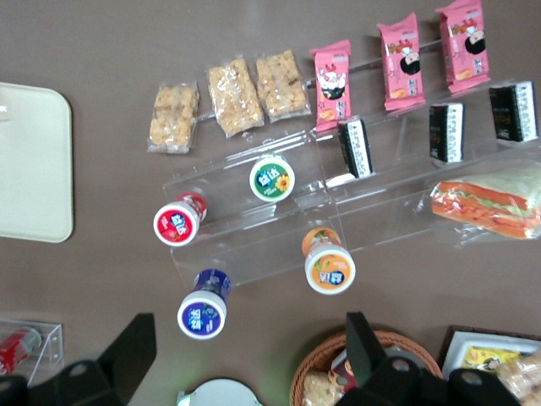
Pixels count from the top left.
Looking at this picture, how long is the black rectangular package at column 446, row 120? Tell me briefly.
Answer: Probably 7.5 cm.
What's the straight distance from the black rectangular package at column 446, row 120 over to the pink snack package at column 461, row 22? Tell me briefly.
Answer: Around 16.1 cm.
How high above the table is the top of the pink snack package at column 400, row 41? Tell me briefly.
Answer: It reaches 6.6 cm.
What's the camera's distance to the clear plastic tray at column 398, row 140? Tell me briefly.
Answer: The camera is 54.9 cm from the clear plastic tray at column 398, row 140.
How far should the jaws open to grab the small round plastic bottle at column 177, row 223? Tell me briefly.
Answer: Maybe 5.3 cm.
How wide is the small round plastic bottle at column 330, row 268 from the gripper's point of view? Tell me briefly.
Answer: 5.0 cm, roughly.
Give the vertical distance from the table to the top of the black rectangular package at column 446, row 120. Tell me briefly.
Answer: Its top is 14.0 cm up.
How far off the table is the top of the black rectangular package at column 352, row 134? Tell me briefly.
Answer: It reaches 14.1 cm.
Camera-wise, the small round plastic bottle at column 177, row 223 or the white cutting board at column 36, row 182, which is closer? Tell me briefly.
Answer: That would be the small round plastic bottle.
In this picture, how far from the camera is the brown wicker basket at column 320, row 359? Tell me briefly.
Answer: It's 62.1 cm away.
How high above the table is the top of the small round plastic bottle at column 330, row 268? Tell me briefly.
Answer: Its top is 23.0 cm up.
